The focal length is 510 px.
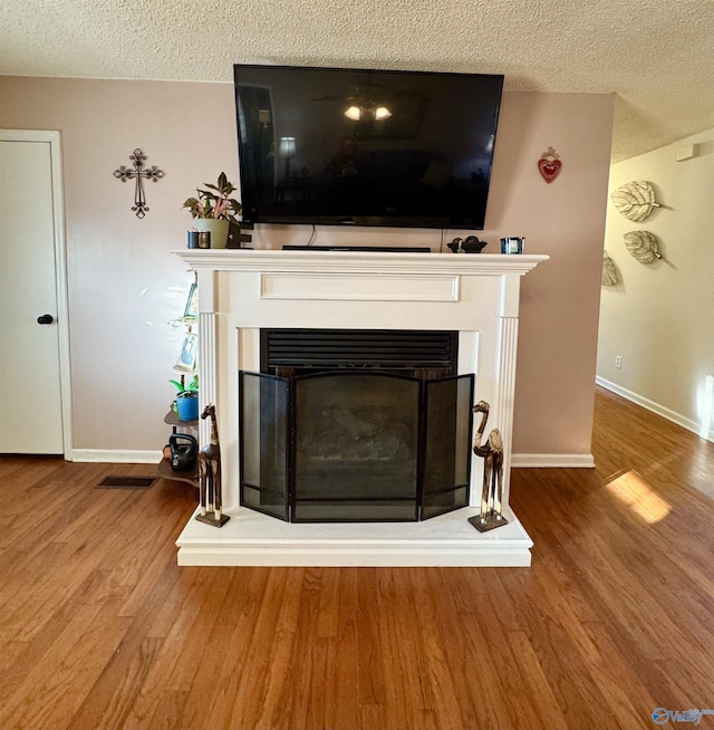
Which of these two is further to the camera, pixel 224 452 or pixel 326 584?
pixel 224 452

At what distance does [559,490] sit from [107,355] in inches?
108

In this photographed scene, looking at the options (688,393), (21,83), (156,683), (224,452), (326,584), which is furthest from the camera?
(688,393)

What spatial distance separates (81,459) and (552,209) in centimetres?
319

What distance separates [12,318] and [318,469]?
2.15 meters

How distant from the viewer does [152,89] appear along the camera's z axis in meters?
2.82

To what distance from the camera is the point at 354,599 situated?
1.89 m

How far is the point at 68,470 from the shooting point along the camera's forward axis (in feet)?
9.87

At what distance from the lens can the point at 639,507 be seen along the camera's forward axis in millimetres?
2688

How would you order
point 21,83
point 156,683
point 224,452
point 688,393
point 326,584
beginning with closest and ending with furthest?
point 156,683 → point 326,584 → point 224,452 → point 21,83 → point 688,393

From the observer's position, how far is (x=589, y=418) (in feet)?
10.4

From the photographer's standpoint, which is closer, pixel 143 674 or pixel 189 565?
pixel 143 674

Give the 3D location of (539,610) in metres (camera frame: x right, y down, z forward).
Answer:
(0.66, 0.89, 1.85)

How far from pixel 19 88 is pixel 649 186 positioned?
463cm

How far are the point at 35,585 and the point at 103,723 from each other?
79 cm

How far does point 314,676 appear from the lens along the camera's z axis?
4.99 feet

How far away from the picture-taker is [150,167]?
2881 mm

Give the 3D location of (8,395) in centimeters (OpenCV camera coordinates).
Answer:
(-213, 19, 312)

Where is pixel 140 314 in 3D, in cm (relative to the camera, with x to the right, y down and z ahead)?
(-128, -30, 302)

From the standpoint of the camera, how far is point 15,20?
7.20ft

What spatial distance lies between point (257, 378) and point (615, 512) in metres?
1.93

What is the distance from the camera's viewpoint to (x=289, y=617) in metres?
1.78

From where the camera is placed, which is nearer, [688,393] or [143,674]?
[143,674]
